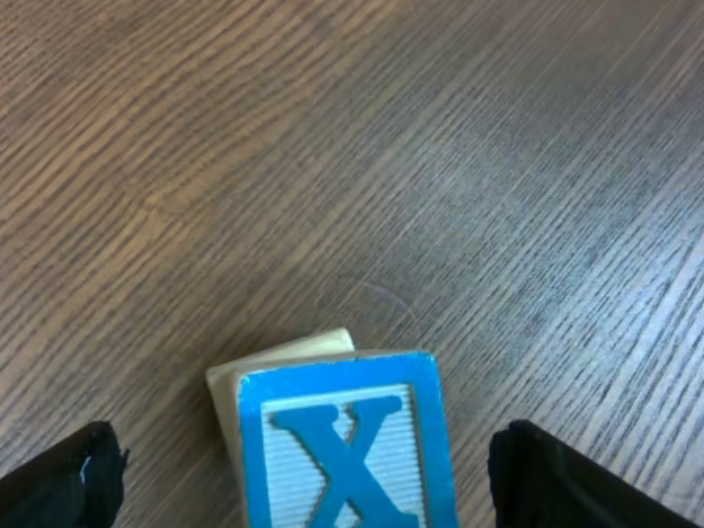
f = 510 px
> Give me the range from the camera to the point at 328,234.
13.9 cm.
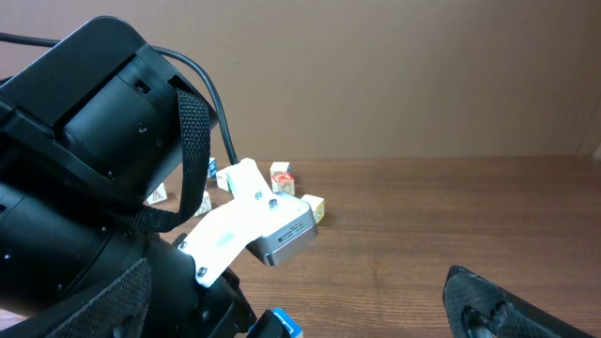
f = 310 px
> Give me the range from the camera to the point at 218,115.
16.7 cm.
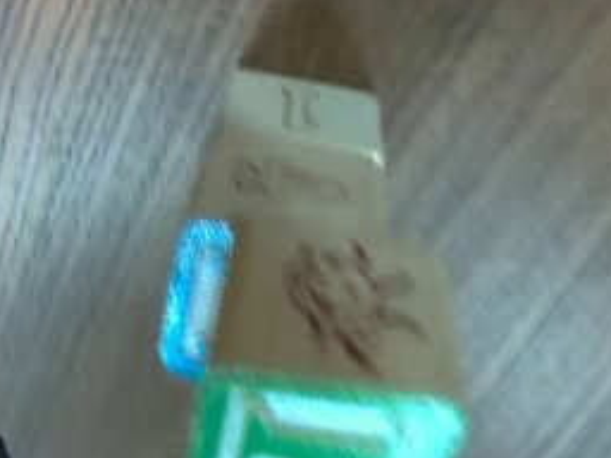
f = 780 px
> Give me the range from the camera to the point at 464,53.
15.5 cm.
